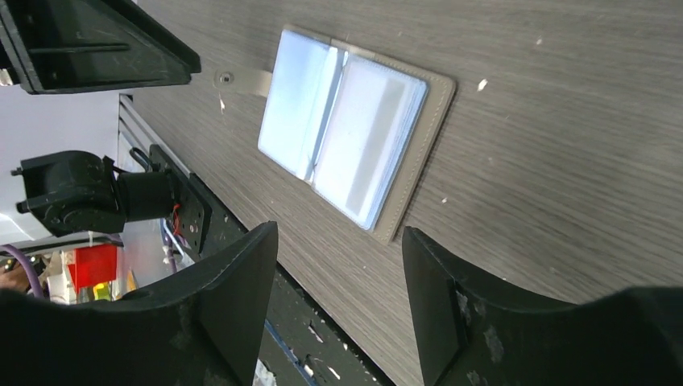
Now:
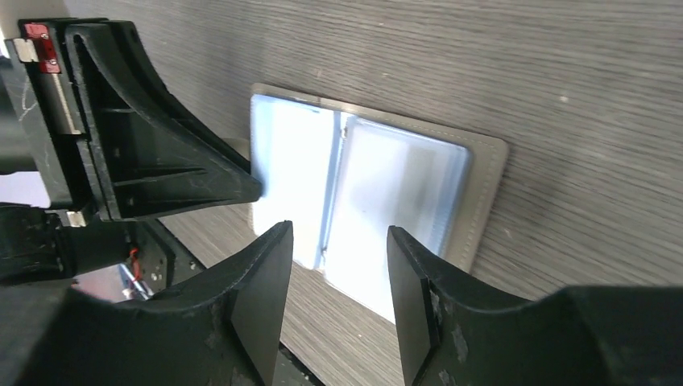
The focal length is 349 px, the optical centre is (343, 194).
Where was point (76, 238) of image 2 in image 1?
[130, 188]
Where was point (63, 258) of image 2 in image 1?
[119, 202]
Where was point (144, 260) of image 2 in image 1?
[184, 216]
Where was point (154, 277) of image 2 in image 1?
[192, 230]
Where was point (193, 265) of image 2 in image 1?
[226, 218]
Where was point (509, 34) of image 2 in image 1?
out of view
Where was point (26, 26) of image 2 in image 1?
out of view
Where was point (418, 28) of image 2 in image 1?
out of view
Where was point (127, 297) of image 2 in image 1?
[165, 253]
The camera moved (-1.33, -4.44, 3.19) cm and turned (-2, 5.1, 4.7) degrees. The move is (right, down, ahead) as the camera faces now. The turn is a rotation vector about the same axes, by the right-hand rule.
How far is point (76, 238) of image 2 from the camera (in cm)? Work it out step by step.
Match in image 1: (130, 188)
Lens distortion: small
With the camera's turn undone = (130, 188) rotated by (2, -5.1, -4.7) degrees = (84, 195)
Parallax in y = 195 − 238 = -43 px
Pixels from centre = 195 − 194 = 1 px
Depth = (focal length × move down − pixels from centre × move ahead) / parallax = (349 × (-4.44) − 1 × 3.19) / (-43) = (-1549.56 − 3.19) / (-43) = -1552.75 / (-43) = 36.1 cm
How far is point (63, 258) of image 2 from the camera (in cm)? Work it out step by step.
Match in image 1: (119, 202)
Lens distortion: small
With the camera's turn undone = (119, 202) rotated by (2, -5.1, -4.7) degrees = (74, 211)
Parallax in y = 211 − 258 = -47 px
Pixels from centre = 211 − 194 = 17 px
Depth = (focal length × move down − pixels from centre × move ahead) / parallax = (349 × (-4.44) − 17 × 3.19) / (-47) = (-1549.56 − 54.23) / (-47) = -1603.79 / (-47) = 34.1 cm
